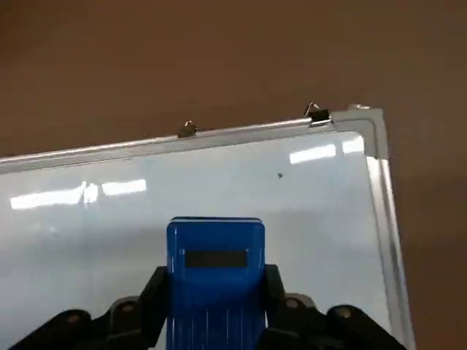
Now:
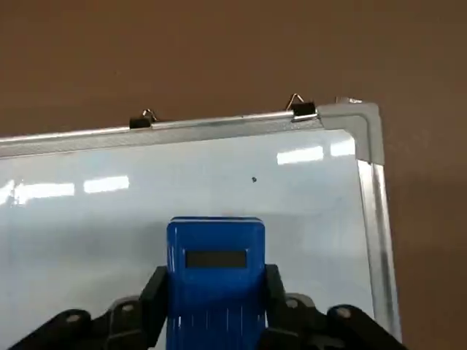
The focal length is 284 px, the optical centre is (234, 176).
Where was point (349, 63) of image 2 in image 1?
[357, 74]
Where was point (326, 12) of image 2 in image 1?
[336, 31]
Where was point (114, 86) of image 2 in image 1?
[159, 102]
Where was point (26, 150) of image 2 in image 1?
[93, 157]
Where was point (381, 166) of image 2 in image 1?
[386, 160]
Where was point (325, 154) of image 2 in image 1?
[337, 153]
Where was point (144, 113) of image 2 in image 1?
[186, 124]
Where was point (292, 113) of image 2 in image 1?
[310, 119]
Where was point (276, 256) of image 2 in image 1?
[299, 239]
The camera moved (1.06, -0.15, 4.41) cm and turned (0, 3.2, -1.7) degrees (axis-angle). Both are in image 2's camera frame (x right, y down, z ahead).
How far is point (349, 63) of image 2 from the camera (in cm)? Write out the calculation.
Same point in image 1: (357, 74)
Lens distortion: small
Corrected for the turn = (357, 74) rotated by (0, -3.2, 1.7) degrees = (341, 80)
Parallax in y = 80 − 63 = 17 px
Pixels from centre = 80 − 176 = -96 px
Depth = (focal length × move down − pixels from centre × move ahead) / parallax = (284 × (-0.15) − (-96) × 4.41) / 17 = (-42.6 − (-423.36)) / 17 = 380.76 / 17 = 22.4 cm
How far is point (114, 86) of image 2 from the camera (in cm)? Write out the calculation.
Same point in image 1: (159, 102)
Lens distortion: small
Corrected for the turn = (159, 102) rotated by (0, -3.2, 1.7) degrees = (144, 98)
Parallax in x = 144 − 114 = 30 px
Pixels from centre = 144 − 234 = -90 px
Depth = (focal length × move right − pixels from centre × move ahead) / parallax = (284 × 1.06 − (-90) × 4.41) / 30 = (301.04 − (-396.9)) / 30 = 697.94 / 30 = 23.3 cm
